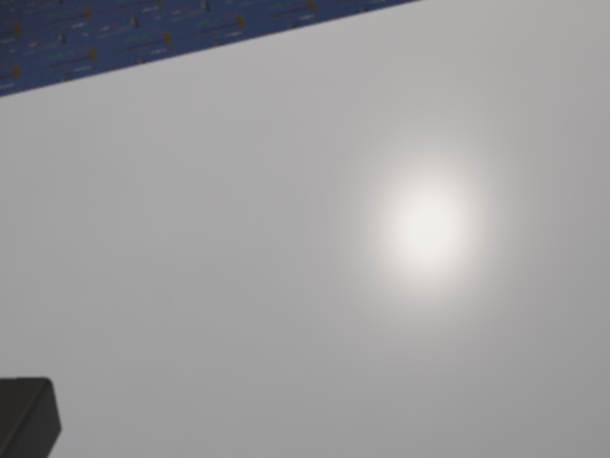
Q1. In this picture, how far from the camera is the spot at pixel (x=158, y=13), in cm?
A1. Around 209.8 centimetres

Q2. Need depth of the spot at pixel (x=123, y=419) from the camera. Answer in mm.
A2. Around 276 millimetres

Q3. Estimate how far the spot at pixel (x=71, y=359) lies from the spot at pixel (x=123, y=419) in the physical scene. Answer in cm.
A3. Around 4.1 centimetres

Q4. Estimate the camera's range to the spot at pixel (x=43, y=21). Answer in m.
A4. Around 2.120 metres

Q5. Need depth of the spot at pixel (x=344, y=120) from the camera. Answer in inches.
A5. Around 14.8 inches

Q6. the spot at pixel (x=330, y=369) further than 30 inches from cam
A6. No

